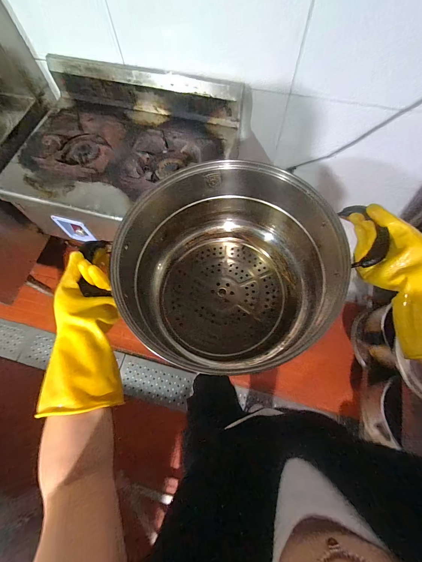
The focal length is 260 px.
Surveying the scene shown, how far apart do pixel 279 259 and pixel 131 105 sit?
0.876 metres

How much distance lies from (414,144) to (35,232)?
5.733 ft

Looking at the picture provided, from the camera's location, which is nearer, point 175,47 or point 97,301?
point 97,301

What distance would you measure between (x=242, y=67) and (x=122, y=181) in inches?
22.38

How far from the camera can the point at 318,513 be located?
0.210 m

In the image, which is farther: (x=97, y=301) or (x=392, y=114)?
(x=392, y=114)

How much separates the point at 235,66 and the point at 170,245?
0.718m

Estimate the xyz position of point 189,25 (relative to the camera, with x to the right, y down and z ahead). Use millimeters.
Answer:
(-70, -840, 840)

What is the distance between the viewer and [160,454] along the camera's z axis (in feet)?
4.375

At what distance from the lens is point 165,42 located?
888 millimetres

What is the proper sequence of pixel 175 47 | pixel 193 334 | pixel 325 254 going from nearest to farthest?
1. pixel 325 254
2. pixel 193 334
3. pixel 175 47

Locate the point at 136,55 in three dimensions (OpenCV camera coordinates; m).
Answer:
(-0.267, -0.811, 0.919)

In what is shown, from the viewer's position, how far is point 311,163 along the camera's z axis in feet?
3.640

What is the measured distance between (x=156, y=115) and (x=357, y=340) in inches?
55.43

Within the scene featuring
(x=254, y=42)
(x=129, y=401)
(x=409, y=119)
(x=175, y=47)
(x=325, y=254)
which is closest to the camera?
(x=325, y=254)

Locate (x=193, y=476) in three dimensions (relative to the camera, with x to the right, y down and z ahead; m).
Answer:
(-0.046, 0.524, 0.684)

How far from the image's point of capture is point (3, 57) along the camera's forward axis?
96.6 centimetres

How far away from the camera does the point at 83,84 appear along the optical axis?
3.295ft

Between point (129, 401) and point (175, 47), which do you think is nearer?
point (175, 47)

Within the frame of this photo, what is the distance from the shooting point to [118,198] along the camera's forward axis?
33.97 inches

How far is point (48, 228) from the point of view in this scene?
45.78 inches

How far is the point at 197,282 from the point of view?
63.7 centimetres

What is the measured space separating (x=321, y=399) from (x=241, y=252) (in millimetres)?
1169
